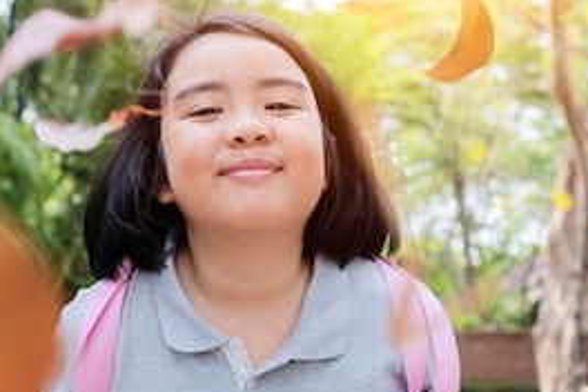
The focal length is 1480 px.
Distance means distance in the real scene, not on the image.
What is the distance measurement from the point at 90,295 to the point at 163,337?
0.06 metres

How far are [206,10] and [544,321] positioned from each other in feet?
35.8

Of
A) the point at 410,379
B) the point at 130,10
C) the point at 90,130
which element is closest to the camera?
the point at 130,10

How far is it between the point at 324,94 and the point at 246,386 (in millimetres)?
336

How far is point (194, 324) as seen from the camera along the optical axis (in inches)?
35.6

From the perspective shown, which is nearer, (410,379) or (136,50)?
(136,50)

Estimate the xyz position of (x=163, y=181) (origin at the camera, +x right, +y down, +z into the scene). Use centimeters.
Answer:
(-8, -1, 87)

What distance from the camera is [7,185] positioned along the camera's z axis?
481mm

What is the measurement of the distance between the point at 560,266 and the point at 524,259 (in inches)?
239

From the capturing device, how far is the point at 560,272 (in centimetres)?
1015

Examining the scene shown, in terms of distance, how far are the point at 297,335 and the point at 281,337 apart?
0.5 inches

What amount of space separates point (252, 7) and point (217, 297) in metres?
0.66

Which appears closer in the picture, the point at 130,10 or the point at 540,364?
the point at 130,10

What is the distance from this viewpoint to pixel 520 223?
17508mm

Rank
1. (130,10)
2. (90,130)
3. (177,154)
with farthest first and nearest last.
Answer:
(177,154)
(90,130)
(130,10)

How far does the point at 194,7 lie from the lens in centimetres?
24

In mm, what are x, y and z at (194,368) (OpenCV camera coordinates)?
(-61, 106, 906)

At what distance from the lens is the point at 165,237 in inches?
37.2

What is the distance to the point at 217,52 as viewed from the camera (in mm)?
569

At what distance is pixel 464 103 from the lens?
508 inches

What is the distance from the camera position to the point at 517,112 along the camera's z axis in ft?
48.5

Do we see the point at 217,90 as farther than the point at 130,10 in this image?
Yes

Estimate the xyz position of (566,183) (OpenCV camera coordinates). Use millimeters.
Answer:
(1798, -82, 9802)
